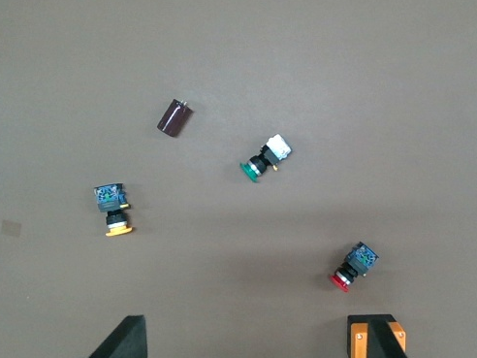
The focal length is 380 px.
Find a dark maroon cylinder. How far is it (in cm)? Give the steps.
Location: (177, 114)
Opposite edges: (165, 133), (184, 103)
Size in pixels = √((184 − 165)² + (133 − 103)²) = 36 px
Actual size ≈ 5.4 cm
Distance from the camera = focal length × actual size / size in pixels = 380 × 5.4 / 36 = 57.0 cm
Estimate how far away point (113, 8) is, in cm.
56.5
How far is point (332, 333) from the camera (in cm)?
62.8
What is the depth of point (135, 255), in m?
0.606
